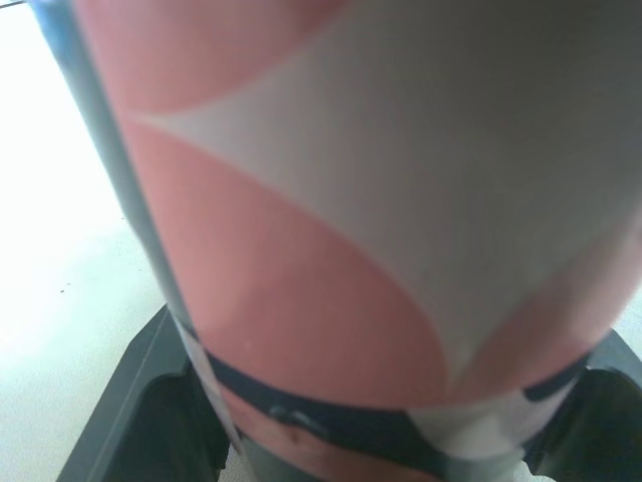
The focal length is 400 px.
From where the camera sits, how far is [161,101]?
1.75 inches

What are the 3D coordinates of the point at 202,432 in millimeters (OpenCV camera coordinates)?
(-21, 34, 69)

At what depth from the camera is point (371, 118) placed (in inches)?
1.57

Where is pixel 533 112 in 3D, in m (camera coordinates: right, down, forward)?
(0.021, -0.013, 0.040)

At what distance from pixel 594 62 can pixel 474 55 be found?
0.041 ft

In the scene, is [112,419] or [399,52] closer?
[399,52]

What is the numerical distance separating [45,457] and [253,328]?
72 millimetres

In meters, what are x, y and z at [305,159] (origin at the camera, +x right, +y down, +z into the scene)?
(-0.002, -0.009, 0.043)

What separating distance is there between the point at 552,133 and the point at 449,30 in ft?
0.051

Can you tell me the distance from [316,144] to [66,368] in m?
0.102

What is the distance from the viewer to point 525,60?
0.037 metres

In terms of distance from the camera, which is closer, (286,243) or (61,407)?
(286,243)

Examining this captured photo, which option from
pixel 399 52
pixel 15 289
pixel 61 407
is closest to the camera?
pixel 399 52

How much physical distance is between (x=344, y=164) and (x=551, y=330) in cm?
3.8

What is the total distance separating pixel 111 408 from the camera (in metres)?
0.059

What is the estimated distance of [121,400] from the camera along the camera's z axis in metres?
0.059

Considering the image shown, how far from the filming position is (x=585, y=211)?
0.046 metres

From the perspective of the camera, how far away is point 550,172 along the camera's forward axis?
1.66 inches

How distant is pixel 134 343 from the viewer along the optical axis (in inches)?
2.62

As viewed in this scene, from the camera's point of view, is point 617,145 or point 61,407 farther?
point 61,407

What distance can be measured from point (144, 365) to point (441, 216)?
5.1 centimetres

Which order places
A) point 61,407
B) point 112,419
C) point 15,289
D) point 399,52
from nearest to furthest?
point 399,52, point 112,419, point 61,407, point 15,289

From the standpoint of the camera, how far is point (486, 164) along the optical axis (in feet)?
0.135
